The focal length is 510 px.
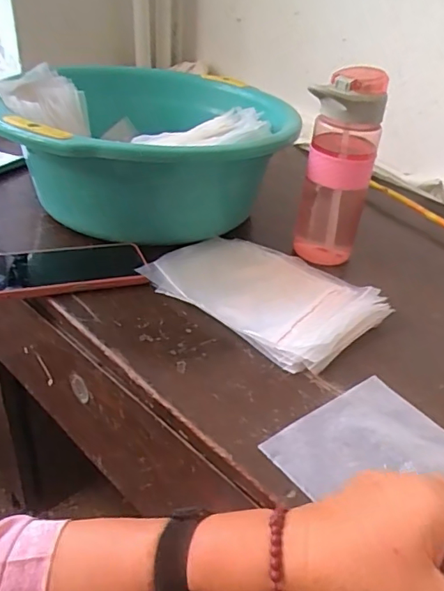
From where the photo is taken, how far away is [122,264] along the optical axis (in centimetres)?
59.3

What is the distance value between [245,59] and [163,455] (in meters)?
1.037

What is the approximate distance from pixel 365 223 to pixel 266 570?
554 millimetres

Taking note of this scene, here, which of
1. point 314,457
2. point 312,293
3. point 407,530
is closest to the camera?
point 407,530

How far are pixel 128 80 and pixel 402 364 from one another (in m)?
0.559

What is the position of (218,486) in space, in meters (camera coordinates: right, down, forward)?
(-0.003, 0.149, 0.404)

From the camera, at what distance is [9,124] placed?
49.2 centimetres

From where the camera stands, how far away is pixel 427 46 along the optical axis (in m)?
0.788

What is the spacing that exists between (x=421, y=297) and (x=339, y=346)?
0.178 meters

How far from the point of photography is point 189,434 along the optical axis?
1.305ft

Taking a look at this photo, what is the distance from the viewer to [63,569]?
307mm

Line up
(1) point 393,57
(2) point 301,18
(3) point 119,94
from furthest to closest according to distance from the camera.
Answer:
(2) point 301,18
(1) point 393,57
(3) point 119,94

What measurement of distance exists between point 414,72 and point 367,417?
0.656 metres

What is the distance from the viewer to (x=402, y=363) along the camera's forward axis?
48.8 centimetres

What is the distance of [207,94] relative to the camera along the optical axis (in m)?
0.760

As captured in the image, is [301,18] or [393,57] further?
[301,18]

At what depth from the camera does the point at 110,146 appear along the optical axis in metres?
0.470

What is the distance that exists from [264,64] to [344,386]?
979 mm

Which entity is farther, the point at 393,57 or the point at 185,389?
the point at 393,57

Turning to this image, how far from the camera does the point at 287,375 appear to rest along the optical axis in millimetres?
452

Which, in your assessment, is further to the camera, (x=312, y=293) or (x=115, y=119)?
(x=115, y=119)

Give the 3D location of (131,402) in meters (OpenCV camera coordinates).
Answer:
(-0.077, 0.092, 0.445)

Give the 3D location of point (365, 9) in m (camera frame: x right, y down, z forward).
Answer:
(0.267, -0.533, 0.913)
